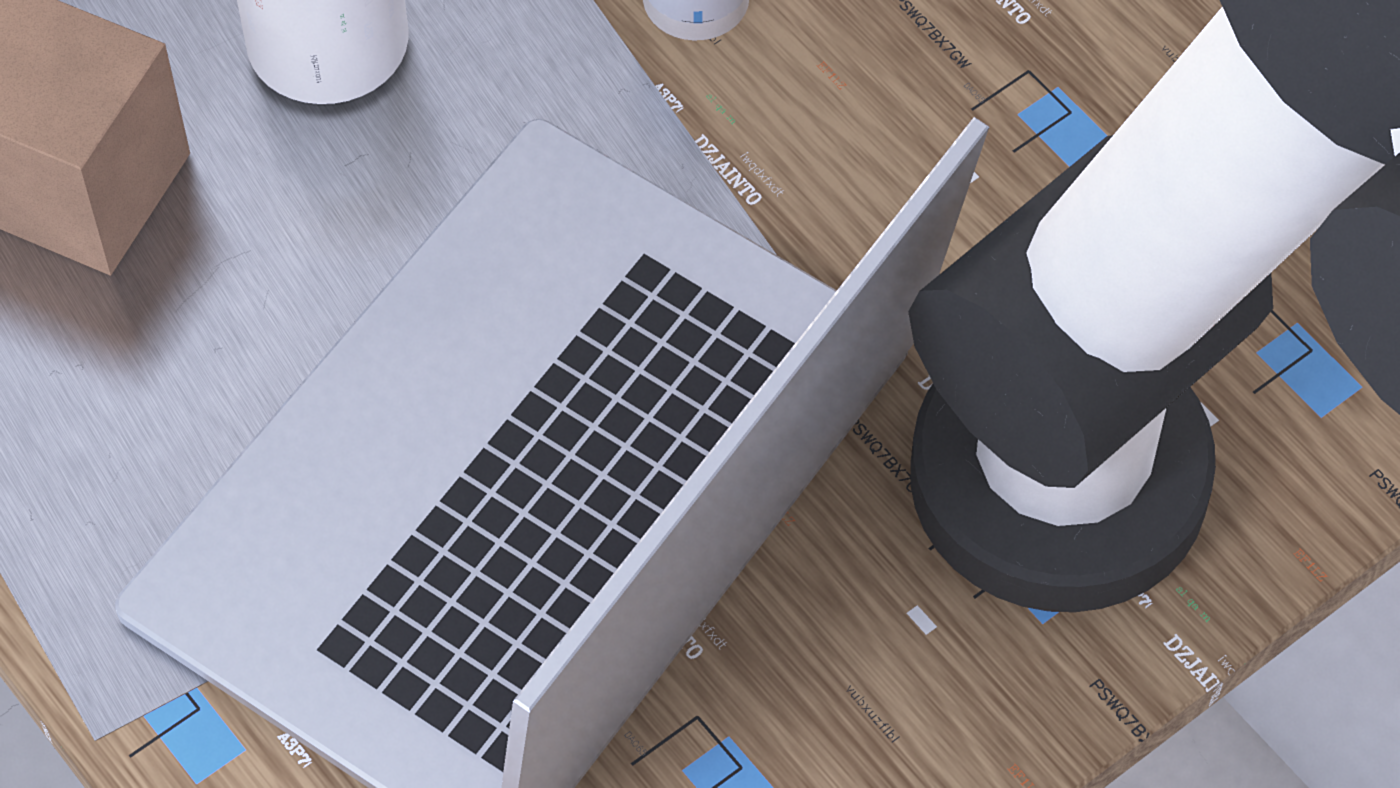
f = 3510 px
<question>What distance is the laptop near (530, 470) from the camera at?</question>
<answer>About 5.5 ft</answer>
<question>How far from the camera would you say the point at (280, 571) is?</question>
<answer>About 5.4 ft</answer>
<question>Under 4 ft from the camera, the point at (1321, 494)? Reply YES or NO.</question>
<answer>NO</answer>
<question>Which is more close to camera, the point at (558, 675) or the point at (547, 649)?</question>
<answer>The point at (558, 675)</answer>
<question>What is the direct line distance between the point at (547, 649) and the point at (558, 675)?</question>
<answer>About 0.8 ft</answer>
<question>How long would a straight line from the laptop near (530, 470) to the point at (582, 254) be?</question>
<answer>About 0.4 ft</answer>
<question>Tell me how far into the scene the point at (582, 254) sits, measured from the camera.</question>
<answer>About 5.7 ft</answer>
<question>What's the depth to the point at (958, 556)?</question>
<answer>About 5.4 ft</answer>
